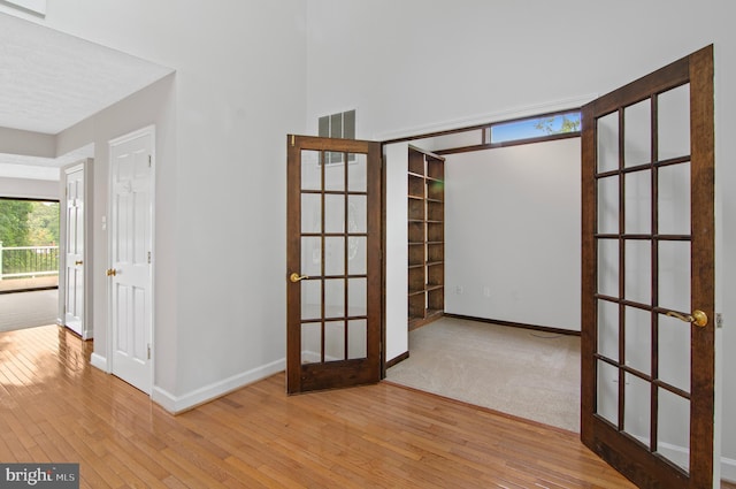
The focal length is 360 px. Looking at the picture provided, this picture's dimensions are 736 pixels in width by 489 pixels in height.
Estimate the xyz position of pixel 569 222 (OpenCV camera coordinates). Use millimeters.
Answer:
(2800, -303, 5035)

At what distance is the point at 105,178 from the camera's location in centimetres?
362

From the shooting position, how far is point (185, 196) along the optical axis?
2.81 meters

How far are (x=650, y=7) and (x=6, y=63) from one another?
4.28 metres

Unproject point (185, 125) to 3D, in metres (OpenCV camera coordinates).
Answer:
(-1.41, -0.91, 2.80)

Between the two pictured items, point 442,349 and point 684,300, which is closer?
point 684,300

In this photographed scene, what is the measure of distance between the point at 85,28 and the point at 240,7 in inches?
53.2

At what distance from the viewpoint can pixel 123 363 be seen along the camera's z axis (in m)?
3.38

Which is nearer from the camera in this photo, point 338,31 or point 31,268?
point 338,31

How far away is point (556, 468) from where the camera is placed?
2.11m

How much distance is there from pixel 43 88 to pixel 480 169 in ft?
17.3

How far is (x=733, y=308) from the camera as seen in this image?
1.95m

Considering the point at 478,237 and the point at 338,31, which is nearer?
the point at 338,31

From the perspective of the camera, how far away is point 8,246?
8617 mm

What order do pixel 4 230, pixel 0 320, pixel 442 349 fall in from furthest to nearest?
pixel 4 230
pixel 0 320
pixel 442 349

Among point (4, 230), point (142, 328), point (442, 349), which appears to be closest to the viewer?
point (142, 328)

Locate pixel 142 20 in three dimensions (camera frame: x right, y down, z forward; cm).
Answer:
(-157, -156, 252)

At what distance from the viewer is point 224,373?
311 cm

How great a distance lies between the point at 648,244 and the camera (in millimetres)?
2125

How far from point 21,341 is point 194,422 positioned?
144 inches

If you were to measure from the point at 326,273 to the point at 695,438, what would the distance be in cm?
252

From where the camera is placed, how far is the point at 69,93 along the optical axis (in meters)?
3.19

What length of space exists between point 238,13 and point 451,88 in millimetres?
1981
